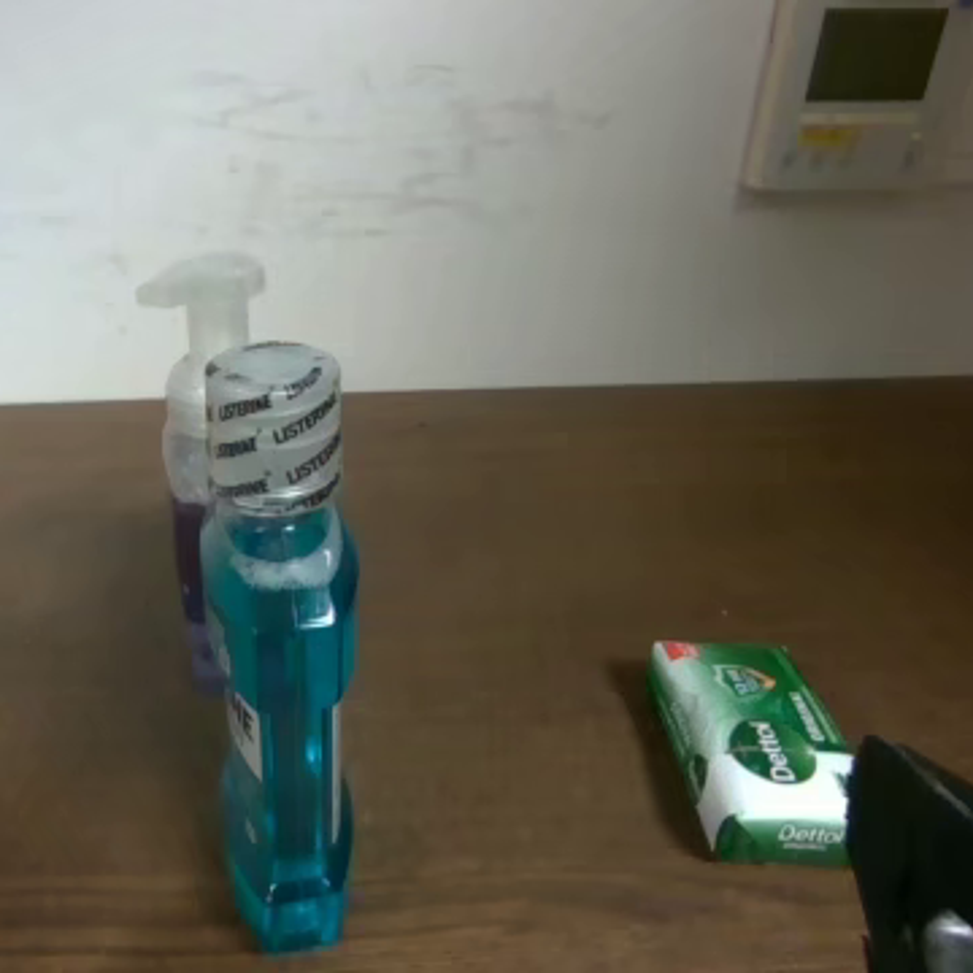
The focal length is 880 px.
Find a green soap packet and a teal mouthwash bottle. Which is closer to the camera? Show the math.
Green soap packet: pixel (763, 752), depth ≈ 29.0 cm
Teal mouthwash bottle: pixel (277, 541), depth ≈ 20.4 cm
Compare the depths: 20.4 < 29.0
Answer: teal mouthwash bottle
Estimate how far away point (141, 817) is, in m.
0.304
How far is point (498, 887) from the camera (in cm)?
28.0
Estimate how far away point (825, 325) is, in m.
0.663
